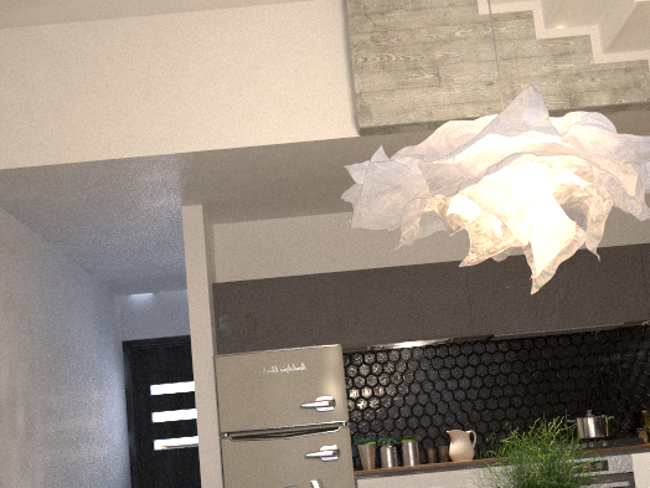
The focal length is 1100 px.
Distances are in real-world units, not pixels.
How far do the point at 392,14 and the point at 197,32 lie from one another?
1108mm

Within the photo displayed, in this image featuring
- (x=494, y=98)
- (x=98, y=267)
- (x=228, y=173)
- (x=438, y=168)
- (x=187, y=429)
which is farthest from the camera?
(x=187, y=429)

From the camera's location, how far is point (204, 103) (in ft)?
20.2

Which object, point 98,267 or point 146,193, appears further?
point 98,267

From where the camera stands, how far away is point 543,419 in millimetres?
7659

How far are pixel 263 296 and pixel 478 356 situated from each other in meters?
1.58

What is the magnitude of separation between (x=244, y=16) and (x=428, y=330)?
2.50m

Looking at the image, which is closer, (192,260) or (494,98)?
(494,98)

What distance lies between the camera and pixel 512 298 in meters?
7.48

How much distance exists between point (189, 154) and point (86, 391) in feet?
11.0

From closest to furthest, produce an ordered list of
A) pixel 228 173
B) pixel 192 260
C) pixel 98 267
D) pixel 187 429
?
pixel 228 173 → pixel 192 260 → pixel 98 267 → pixel 187 429

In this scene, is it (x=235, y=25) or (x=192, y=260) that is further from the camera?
(x=192, y=260)

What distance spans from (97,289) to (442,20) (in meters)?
4.77

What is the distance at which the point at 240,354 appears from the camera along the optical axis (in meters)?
7.06

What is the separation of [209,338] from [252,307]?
45 centimetres

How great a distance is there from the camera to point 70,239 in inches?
315

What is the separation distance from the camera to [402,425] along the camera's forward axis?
7658 millimetres

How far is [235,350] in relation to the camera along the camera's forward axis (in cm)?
743

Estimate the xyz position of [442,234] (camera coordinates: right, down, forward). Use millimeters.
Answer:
(846, -70, 7932)

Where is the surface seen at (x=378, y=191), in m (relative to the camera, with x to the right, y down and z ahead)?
(0.16, -0.16, 3.32)

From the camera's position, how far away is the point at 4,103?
6176 millimetres

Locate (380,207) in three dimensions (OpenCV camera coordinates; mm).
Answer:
(175, -114, 3494)

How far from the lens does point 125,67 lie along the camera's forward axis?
6.21m
